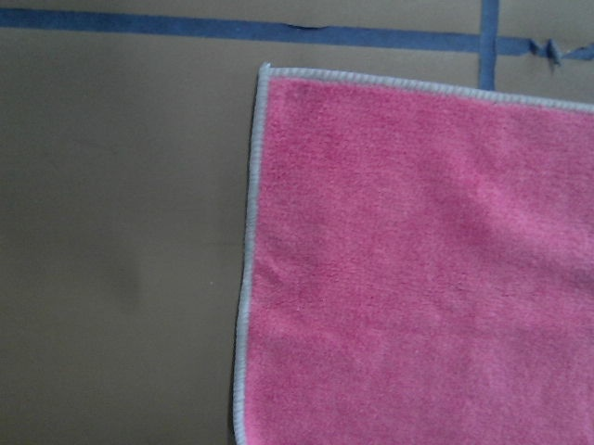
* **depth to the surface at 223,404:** 9.6 inches.
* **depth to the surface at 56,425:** 9.5 inches.
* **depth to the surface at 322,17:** 9.3 inches.
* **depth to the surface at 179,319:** 9.5 inches.
